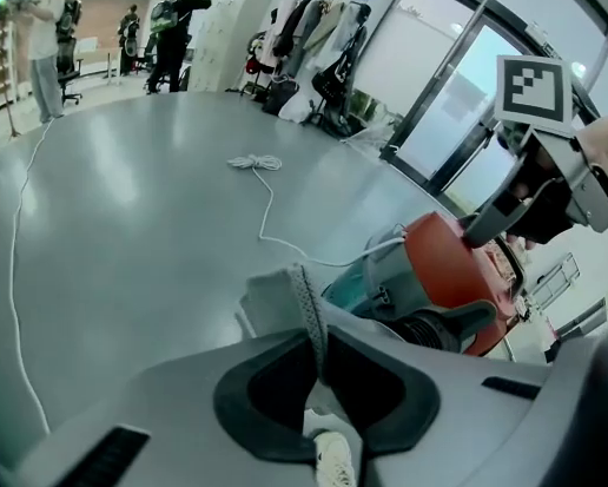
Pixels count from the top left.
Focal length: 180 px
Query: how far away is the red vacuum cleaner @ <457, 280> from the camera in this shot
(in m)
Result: That's 0.145 m.
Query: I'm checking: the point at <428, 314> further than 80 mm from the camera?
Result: Yes.
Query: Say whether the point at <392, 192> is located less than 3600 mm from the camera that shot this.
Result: Yes.
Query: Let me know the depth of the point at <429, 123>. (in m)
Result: Roughly 1.758 m from the viewpoint.
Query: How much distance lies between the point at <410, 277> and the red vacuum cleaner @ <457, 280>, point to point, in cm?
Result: About 5.6 cm.
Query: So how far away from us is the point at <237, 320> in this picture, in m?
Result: About 0.439 m.
